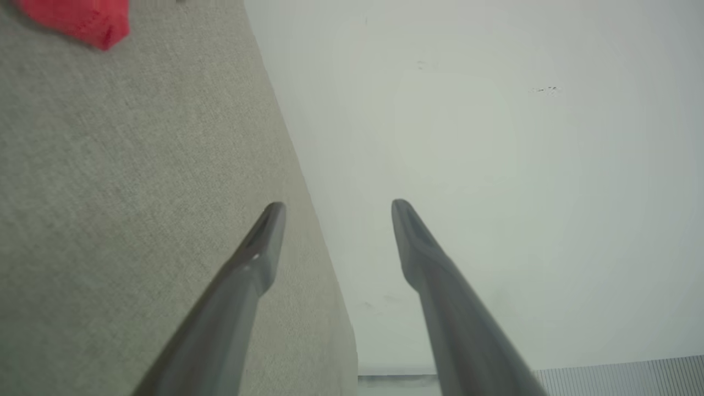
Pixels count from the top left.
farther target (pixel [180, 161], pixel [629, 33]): pixel [629, 33]
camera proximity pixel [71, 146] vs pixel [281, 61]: pixel [71, 146]
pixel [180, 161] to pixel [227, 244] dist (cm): 7.9
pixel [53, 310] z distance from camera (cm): 11.4
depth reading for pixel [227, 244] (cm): 23.0
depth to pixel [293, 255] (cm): 34.8
